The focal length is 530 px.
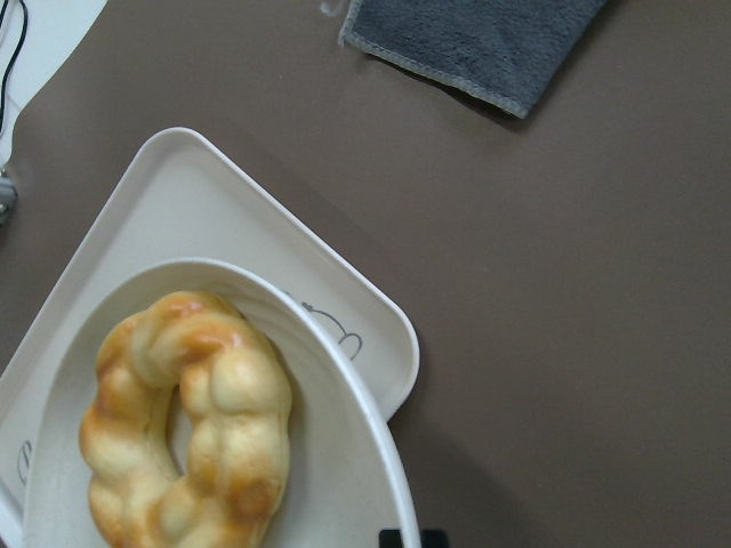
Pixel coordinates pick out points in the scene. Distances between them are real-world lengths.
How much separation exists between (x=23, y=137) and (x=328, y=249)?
0.905 ft

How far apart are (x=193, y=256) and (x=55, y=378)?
126 mm

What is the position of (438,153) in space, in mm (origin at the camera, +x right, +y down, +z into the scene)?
(39, -65, 287)

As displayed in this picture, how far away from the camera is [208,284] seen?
0.201 metres

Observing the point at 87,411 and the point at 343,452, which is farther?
the point at 87,411

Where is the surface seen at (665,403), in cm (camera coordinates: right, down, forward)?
(14.0, 6.2, 24.7)

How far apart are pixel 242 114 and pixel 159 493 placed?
0.751 ft

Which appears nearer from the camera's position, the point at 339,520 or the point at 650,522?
the point at 339,520

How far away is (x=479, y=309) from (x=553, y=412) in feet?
0.205

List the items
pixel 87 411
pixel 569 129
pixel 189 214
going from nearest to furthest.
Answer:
pixel 87 411, pixel 569 129, pixel 189 214

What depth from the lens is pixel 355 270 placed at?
0.298 meters

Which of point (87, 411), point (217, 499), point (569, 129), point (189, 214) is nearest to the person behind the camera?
point (217, 499)

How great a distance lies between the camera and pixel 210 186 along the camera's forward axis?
33.8cm

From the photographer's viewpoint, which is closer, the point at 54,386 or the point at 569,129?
the point at 54,386

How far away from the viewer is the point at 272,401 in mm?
172

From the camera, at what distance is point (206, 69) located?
342 mm

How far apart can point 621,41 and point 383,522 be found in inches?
9.55

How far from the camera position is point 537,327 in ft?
0.879

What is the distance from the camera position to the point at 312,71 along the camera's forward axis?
12.40 inches

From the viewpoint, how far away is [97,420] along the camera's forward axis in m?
0.200

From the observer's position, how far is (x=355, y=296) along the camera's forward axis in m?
0.301

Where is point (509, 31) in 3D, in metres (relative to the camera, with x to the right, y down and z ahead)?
(0.072, -0.122, 0.266)

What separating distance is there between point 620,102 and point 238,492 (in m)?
0.240
